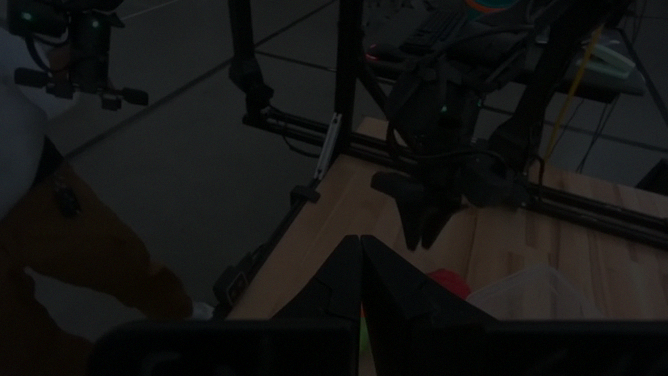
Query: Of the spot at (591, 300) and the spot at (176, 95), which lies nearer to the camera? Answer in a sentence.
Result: That's the spot at (591, 300).
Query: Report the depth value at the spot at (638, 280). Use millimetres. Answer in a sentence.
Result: The depth is 603 mm.
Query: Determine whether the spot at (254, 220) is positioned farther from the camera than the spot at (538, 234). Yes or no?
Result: yes
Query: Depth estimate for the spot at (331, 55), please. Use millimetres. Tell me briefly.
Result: 3523 mm, roughly.
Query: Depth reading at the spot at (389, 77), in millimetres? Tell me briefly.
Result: 1091 mm from the camera.
